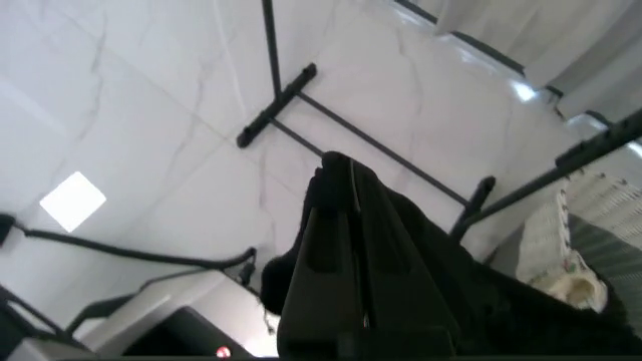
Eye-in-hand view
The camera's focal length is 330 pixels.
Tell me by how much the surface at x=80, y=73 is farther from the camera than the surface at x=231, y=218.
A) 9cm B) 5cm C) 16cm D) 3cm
C)
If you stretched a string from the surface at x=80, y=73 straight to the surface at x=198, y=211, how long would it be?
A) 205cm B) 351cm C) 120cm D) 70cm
D)
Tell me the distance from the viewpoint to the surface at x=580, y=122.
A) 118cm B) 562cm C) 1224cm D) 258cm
A)
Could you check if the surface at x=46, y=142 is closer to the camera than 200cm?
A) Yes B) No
A)
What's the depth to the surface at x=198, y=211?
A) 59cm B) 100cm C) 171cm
B)
